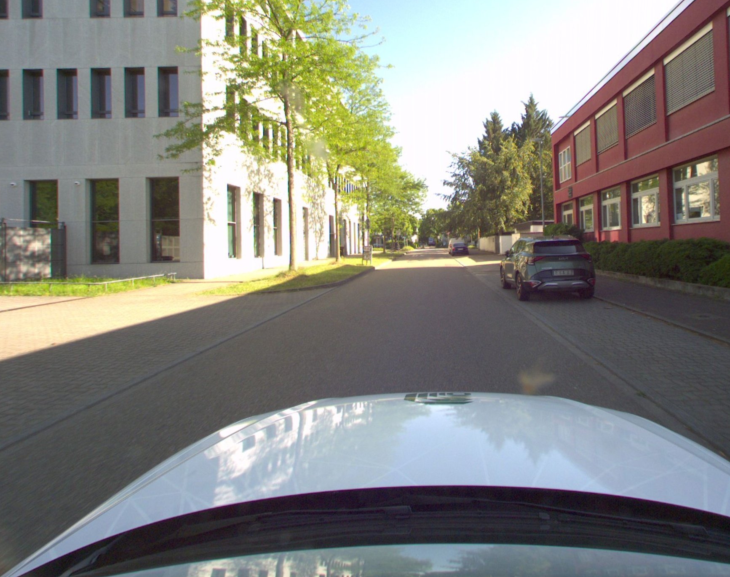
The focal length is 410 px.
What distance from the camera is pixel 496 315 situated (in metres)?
8.22

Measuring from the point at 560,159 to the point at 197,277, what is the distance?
2106 cm

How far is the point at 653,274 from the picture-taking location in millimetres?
10832

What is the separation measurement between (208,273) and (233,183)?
16.8 ft

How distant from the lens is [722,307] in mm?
7063

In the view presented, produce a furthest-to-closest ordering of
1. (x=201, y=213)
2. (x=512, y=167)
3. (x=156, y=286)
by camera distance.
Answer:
(x=512, y=167)
(x=201, y=213)
(x=156, y=286)

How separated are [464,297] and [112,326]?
7.68 meters

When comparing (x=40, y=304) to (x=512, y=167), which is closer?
(x=40, y=304)

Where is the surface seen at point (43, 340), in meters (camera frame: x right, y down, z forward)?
(-5.16, 0.77, 7.85)

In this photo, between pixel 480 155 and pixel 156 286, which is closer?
pixel 156 286

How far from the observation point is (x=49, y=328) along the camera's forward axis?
8779 mm

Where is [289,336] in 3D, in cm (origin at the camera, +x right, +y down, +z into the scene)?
(-120, 76, 729)

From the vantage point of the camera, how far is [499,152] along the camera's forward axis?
119 feet

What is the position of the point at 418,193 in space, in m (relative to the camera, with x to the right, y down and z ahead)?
(7.77, -13.44, 56.88)

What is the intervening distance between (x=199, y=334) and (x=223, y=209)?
47.5 ft

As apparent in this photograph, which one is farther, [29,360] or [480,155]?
[480,155]

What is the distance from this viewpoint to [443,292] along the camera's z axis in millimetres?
12067

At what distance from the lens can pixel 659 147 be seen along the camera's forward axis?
12161mm

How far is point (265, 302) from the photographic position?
11.7 m

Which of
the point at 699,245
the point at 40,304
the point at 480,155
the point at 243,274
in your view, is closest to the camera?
the point at 699,245

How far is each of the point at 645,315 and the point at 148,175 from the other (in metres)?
20.2

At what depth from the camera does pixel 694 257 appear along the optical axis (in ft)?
29.3

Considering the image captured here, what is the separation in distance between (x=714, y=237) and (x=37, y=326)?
50.0 ft
